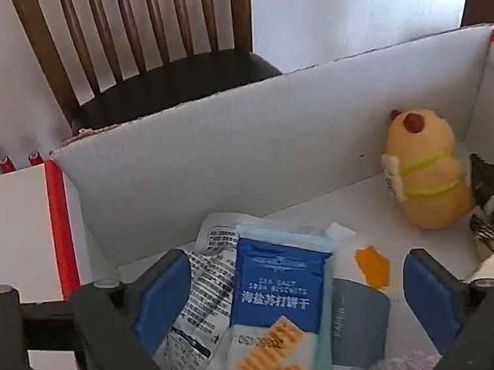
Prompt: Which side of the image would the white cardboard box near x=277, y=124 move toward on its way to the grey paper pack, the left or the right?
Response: right

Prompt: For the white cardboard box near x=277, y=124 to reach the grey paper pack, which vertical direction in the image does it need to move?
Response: down

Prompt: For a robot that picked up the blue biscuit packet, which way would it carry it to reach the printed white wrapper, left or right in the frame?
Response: left

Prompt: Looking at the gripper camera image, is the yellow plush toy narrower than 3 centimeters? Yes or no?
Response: no

